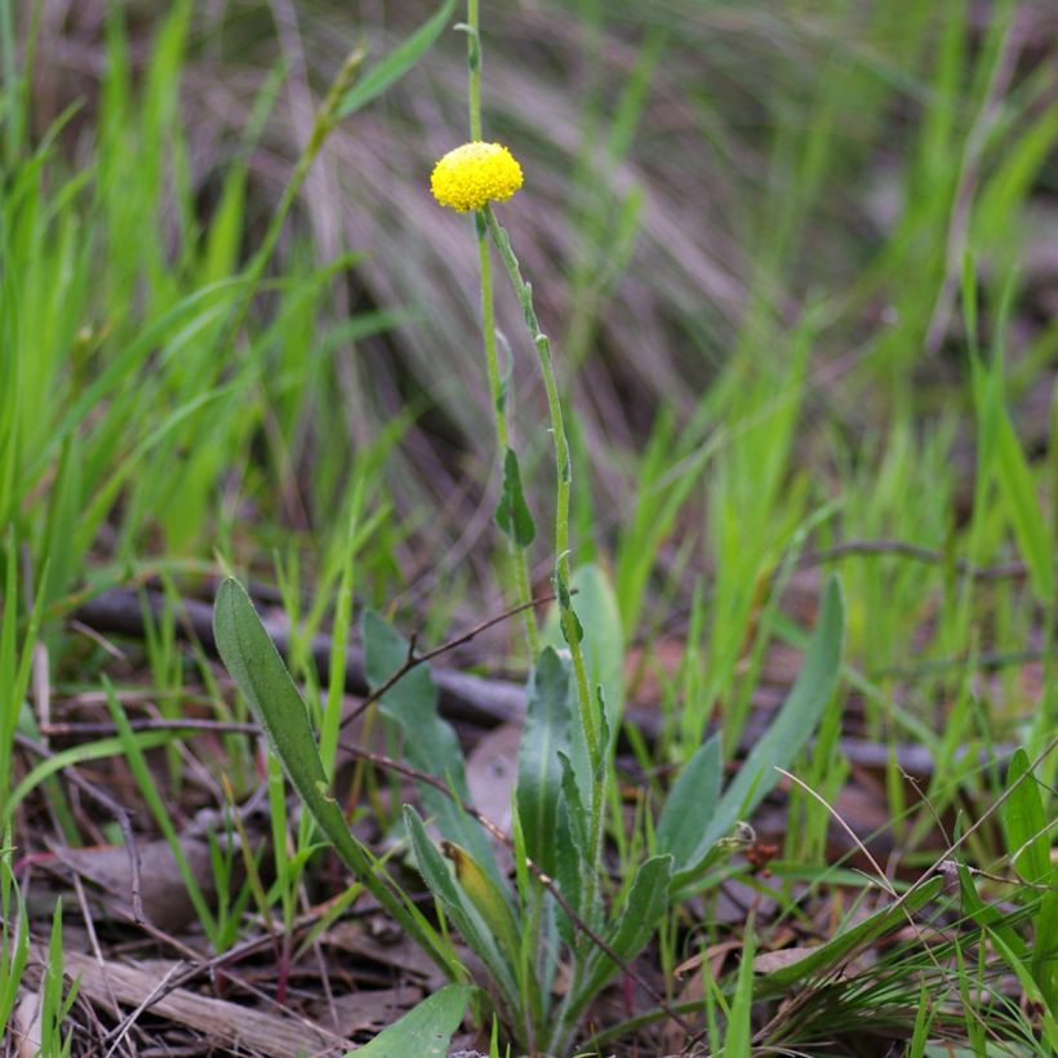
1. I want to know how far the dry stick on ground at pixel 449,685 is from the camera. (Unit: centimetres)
66.6 cm
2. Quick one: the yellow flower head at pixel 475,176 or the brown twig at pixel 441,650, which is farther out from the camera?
the brown twig
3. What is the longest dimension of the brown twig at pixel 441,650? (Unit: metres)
0.082 m
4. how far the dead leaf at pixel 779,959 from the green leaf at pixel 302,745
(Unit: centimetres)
14.5 cm
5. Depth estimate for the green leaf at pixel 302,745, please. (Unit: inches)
19.7 in
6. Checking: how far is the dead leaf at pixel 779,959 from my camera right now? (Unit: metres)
0.515 m
